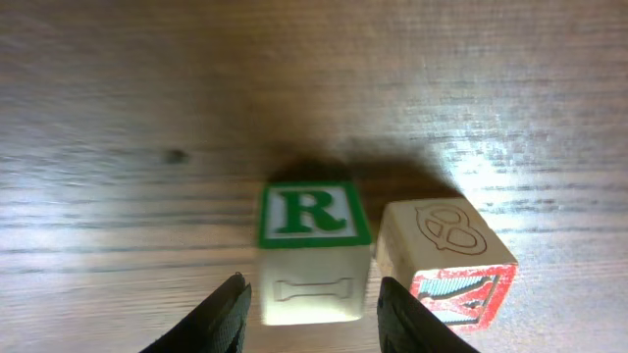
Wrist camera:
Q1. How far is the block seen at 315,233 from where the picture was taken?
A1. Roughly 8 cm from the viewpoint.

Q2. In the wrist camera image, does the gripper need to move up or down to point straight at the block seen at 315,233?
A2. Needs to go up.

